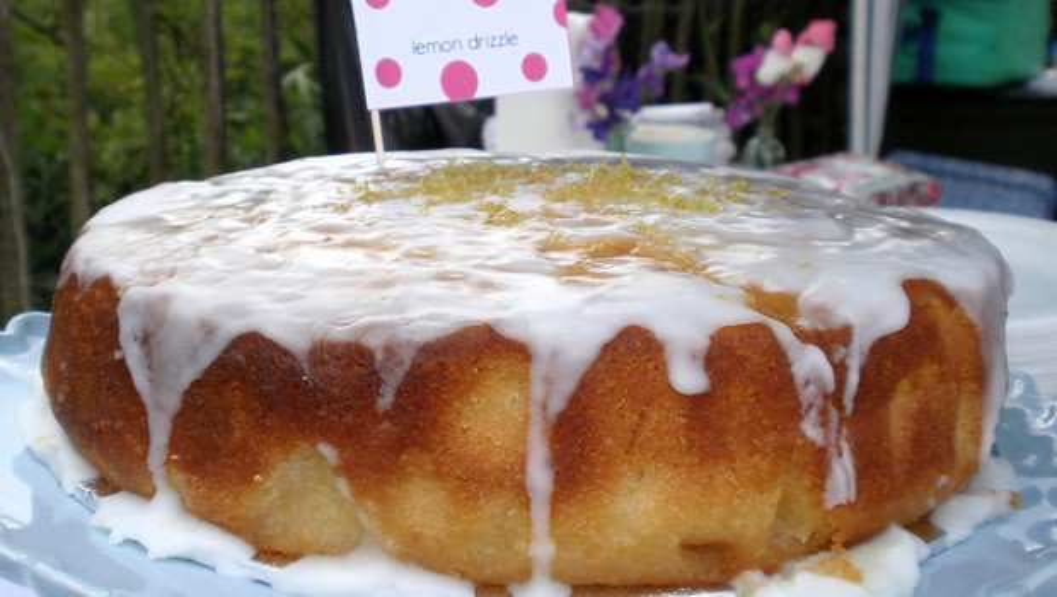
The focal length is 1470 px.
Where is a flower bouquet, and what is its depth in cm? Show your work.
Pixel: (776, 84)
Endpoints: (742, 161), (812, 21)
Span in pixels = sqrt((812 - 742)^2 + (161 - 21)^2) = 157 px
Real span ≈ 13.0 cm
Depth = focal length * real span / span in pixels = 1470 * 13.0 / 157 = 121.7 cm
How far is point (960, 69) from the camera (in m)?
1.732
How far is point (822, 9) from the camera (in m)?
1.737
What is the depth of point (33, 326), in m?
0.650
